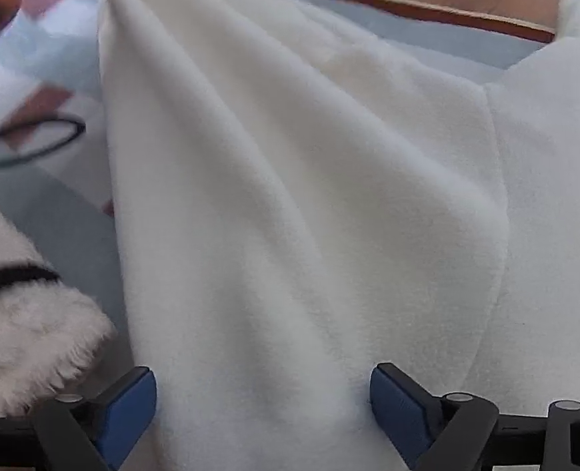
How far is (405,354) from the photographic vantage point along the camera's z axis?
0.172m

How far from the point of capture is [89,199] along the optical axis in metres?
0.280

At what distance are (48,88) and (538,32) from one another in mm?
372

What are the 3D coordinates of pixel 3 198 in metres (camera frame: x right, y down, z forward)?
(-0.198, -0.028, 0.305)

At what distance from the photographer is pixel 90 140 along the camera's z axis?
310 millimetres

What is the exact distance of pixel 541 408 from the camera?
0.499 feet

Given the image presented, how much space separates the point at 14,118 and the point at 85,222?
16.7 cm

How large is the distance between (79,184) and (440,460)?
0.279m

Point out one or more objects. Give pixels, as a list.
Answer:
- garment (334,175)

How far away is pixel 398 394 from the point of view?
114 millimetres

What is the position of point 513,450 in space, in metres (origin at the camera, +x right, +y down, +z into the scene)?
(0.044, 0.040, 0.082)

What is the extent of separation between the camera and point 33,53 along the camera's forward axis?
0.421 m

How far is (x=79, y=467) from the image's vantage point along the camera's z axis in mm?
64

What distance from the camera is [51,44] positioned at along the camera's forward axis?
1.372ft
